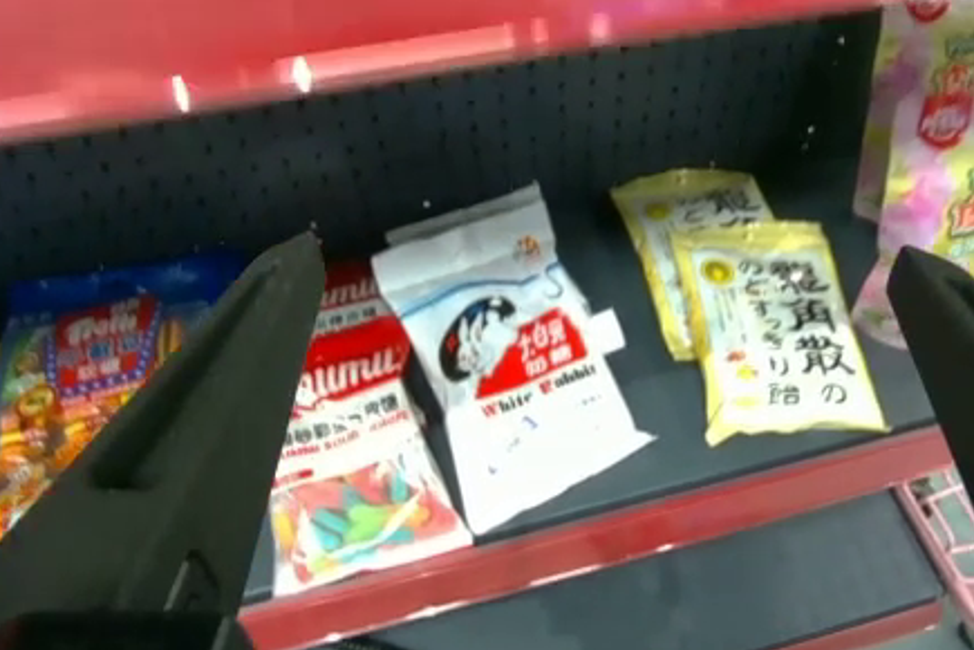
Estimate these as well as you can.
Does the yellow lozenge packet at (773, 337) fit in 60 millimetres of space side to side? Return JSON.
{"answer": false}
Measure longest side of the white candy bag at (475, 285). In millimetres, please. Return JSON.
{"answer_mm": 213}
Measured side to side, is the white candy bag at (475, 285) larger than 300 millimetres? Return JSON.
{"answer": false}
